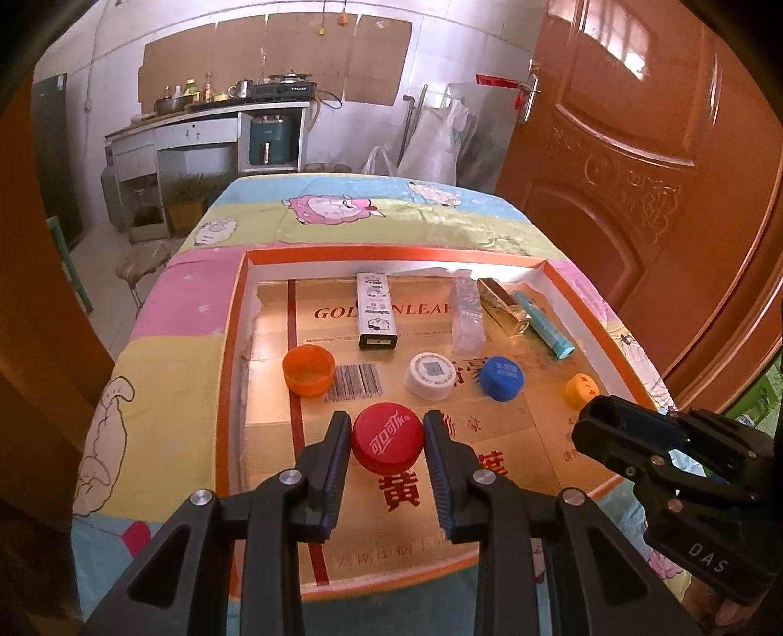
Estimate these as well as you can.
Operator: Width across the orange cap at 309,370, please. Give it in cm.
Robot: About 2.9cm, judging by the image.
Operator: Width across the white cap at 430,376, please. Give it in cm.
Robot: About 2.8cm, judging by the image.
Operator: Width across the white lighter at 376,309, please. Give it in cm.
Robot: About 2.4cm, judging by the image.
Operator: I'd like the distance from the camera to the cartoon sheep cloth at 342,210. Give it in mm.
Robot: The cartoon sheep cloth at 342,210 sits about 359mm away.
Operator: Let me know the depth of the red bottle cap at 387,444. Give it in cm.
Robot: Maybe 11.1cm.
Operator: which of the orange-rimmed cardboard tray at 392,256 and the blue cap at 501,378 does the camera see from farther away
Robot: I'd go with the orange-rimmed cardboard tray.
